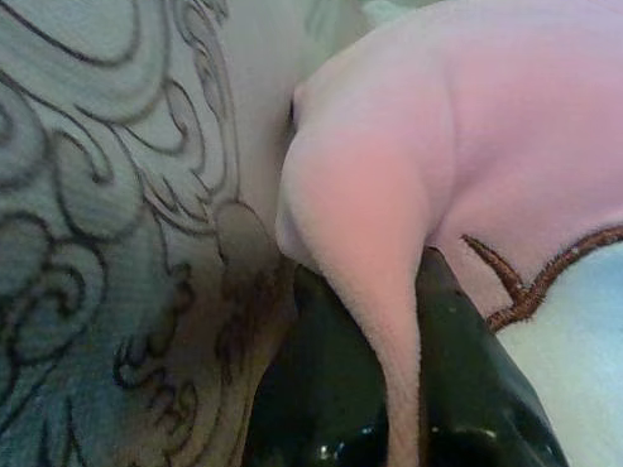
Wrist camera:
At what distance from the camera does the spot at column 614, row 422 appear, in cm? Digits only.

8.2

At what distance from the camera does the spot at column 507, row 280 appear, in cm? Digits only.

9.6

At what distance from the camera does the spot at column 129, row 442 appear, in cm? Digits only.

8.7

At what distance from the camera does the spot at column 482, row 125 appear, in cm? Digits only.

10.0

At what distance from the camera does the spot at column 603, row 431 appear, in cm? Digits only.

8.2

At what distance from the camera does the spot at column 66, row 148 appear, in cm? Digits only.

7.5

